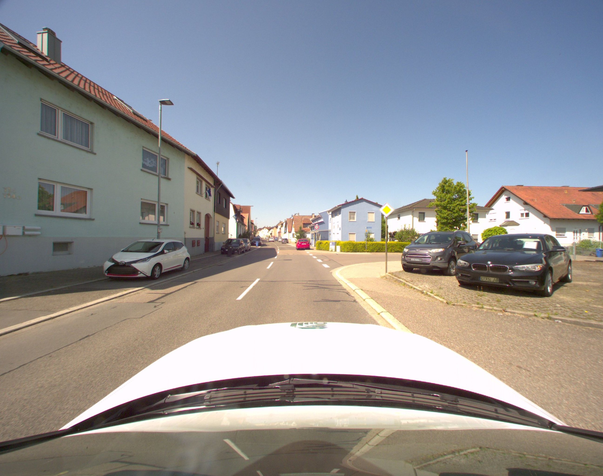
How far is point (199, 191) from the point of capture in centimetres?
1940

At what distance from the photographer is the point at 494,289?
5763 mm

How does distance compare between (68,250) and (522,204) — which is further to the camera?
(522,204)

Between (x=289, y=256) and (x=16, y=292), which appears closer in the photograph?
(x=16, y=292)

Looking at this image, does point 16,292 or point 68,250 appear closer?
point 16,292

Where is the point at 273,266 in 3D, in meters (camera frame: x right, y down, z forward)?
(-1.86, 1.65, 12.82)

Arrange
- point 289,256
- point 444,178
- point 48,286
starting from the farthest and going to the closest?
point 289,256, point 444,178, point 48,286

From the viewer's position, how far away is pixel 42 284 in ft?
22.4

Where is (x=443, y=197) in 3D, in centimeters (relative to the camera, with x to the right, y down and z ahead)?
(945, -264, 1552)

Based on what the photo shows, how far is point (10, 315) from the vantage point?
4412 millimetres

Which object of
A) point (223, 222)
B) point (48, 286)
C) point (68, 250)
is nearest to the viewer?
point (48, 286)

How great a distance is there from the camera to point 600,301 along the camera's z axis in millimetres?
4571

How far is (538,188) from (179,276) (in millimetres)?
50565

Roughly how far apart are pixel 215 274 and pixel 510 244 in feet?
36.2

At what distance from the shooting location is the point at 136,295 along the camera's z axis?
6.15 m

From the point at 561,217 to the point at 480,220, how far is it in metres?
9.71

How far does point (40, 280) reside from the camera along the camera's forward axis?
23.3 feet

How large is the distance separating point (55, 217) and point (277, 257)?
40.7 feet

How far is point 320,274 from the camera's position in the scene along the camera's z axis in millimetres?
9574

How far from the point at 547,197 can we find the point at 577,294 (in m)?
41.7

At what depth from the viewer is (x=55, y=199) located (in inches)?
346

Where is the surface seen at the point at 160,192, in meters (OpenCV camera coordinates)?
(-8.76, -2.62, 13.60)

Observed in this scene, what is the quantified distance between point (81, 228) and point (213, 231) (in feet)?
44.7
